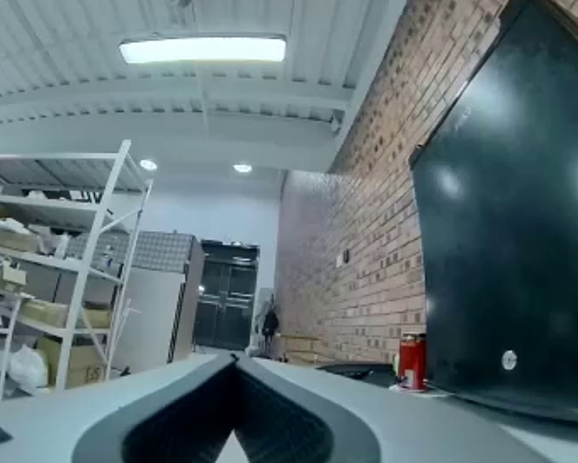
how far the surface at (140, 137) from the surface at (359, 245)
Just about 7.8 feet.
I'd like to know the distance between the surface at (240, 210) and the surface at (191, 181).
I'd say 4.6 feet.
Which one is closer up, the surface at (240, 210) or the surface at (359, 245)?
The surface at (359, 245), I think.
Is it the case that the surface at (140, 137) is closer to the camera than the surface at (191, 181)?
yes
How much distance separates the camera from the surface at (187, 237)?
The surface at (187, 237) sits about 9.6 feet away.
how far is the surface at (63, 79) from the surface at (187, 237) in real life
About 7.6 feet.
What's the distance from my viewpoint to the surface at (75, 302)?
The surface at (75, 302) sits about 3.9 feet away.
